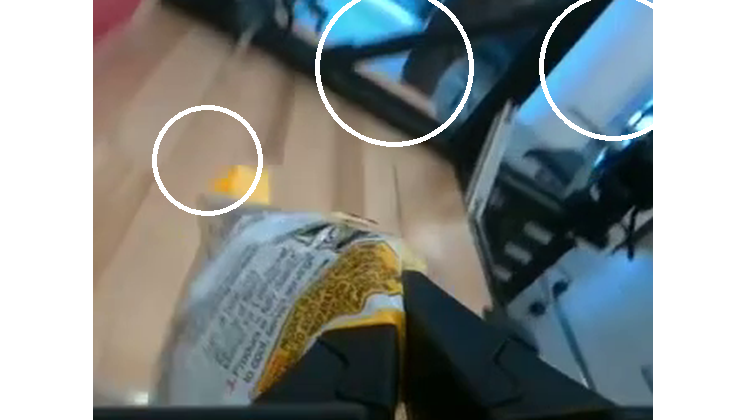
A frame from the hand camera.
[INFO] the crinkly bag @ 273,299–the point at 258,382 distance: 0.014 m
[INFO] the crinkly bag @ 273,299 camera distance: 0.091 m
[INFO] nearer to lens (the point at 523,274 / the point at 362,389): the point at 362,389
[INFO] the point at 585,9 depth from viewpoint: 0.607 m
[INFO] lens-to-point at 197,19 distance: 0.591 m
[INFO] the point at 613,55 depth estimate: 3.825 m
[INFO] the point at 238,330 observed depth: 0.090 m
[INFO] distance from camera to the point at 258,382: 0.083 m
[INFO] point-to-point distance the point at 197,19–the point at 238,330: 0.579 m
